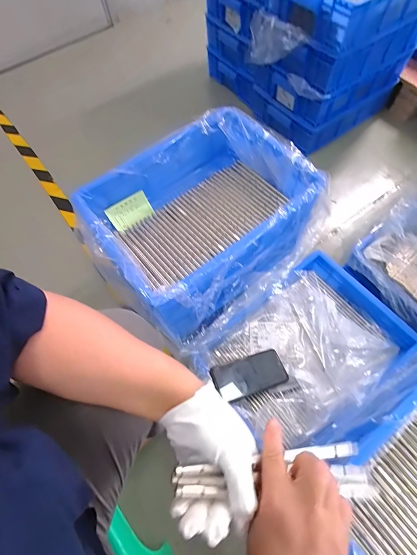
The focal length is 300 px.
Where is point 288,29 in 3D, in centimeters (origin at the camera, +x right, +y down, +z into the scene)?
(21.5, -66.5, 79.2)

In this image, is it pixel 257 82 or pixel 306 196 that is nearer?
pixel 306 196

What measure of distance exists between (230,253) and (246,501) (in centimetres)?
34.5

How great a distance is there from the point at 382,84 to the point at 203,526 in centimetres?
123.6

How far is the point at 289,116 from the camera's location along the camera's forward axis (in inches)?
38.39

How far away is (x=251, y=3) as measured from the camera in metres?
0.90

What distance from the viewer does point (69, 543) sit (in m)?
0.20

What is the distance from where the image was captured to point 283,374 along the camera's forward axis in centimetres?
64.2

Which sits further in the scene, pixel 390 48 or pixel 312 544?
pixel 390 48

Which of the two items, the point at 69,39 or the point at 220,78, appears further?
the point at 69,39

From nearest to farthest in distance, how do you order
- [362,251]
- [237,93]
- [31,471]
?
[31,471], [362,251], [237,93]

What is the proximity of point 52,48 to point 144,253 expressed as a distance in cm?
139.1

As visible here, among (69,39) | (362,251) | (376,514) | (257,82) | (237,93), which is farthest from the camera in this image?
(69,39)

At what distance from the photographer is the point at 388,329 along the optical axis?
2.214 feet

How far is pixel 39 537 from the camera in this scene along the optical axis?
182 mm

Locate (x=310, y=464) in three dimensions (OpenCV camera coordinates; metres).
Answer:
(0.086, 0.158, 0.249)

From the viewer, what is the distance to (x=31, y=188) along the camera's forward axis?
3.390ft

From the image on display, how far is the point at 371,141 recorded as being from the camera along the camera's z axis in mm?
1069

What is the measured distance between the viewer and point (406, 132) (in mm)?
1106

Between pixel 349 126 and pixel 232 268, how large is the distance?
0.86m

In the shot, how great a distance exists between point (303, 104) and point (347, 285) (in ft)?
1.93

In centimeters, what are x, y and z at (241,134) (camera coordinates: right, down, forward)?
(7.3, -32.0, 66.0)

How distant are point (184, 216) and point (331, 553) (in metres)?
0.56
